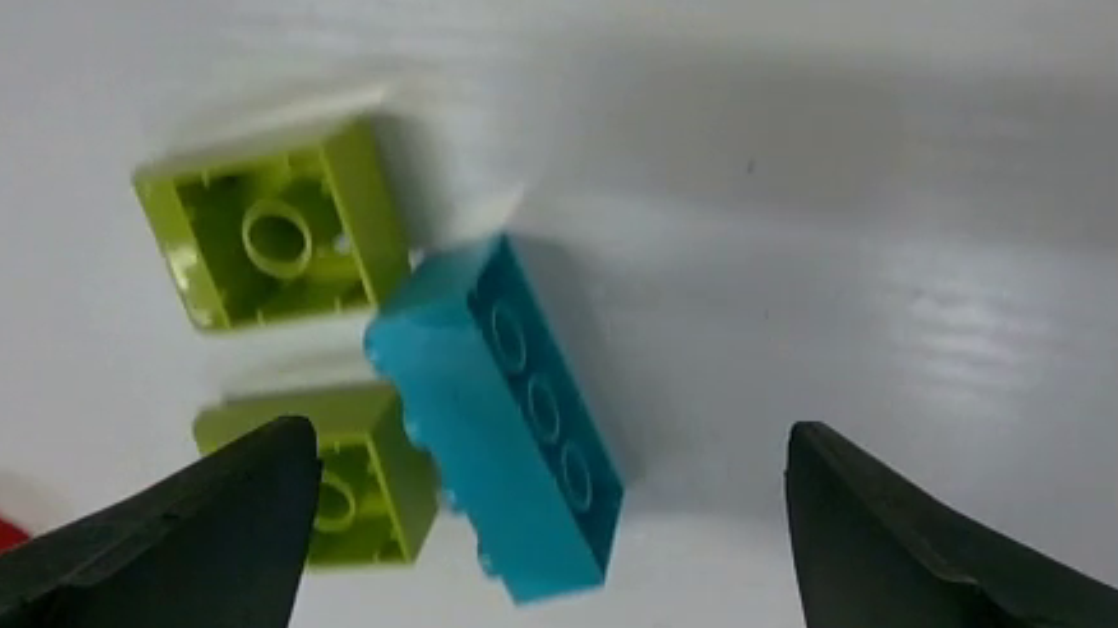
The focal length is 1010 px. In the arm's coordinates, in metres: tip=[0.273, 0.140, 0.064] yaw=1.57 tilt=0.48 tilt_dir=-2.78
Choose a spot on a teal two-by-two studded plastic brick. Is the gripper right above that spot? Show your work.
Teal two-by-two studded plastic brick: pixel (470, 356)
Going straight down, the gripper lands at: (607, 300)
Gap right in the image ≈ -0.018 m
Gap up in the image ≈ 0.001 m
Image right, in the arm's axes = (cos(yaw), sin(yaw)) = (cos(1.57), sin(1.57)) = (0.001, 1.000)
Image up, in the arm's axes = (-sin(yaw), cos(yaw)) = (-1.000, 0.001)
Move = gap right * image right + gap up * image up = -0.018 * (0.001, 1.000) + 0.001 * (-1.000, 0.001) = (-0.001, -0.018) m
Target = tip + move = (0.273, 0.140) + (-0.001, -0.018) = (0.272, 0.122) m
Length of the move = sqrt((-0.001)^2 + (-0.018)^2) = 0.018 m
Lined up (within 0.02 m)? 0.018 < 0.02, so yes
